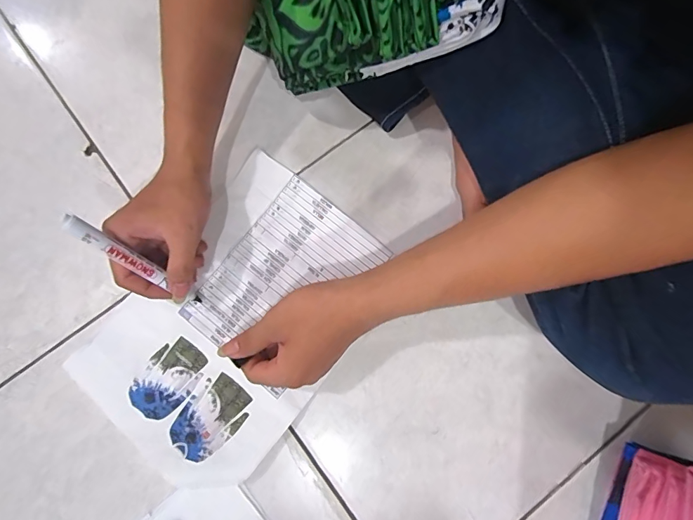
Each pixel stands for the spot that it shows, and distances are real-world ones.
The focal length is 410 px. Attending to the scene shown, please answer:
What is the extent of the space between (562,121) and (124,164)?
41.8 cm

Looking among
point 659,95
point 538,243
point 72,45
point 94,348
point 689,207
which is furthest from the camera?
point 72,45

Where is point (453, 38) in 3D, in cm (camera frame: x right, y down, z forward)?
(9.0, -18.6, 34.5)

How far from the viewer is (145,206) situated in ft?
1.185

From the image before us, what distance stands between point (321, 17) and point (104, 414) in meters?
0.412

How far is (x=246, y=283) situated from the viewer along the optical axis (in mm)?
417

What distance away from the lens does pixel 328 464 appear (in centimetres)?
38.6

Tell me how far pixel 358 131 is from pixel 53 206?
331mm

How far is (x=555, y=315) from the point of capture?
306mm

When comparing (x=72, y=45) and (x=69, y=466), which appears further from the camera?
(x=72, y=45)

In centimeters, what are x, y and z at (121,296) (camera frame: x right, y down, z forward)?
(-22.5, 3.6, 41.3)

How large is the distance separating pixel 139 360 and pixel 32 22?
40.0cm

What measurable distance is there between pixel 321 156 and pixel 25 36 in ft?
1.186

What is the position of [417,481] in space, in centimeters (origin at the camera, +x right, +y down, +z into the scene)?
(6.6, 20.5, 38.2)

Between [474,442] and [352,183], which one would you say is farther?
[352,183]

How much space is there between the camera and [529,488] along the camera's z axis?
0.384 metres

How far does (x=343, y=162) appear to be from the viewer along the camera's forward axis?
44.6 centimetres

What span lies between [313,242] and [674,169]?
0.969 feet

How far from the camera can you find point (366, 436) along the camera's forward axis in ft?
1.282

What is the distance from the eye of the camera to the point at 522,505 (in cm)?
38.0

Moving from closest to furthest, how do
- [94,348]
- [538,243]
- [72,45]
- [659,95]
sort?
[538,243], [659,95], [94,348], [72,45]

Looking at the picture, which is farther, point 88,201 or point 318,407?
point 88,201

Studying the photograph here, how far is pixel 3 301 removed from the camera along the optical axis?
1.363 ft
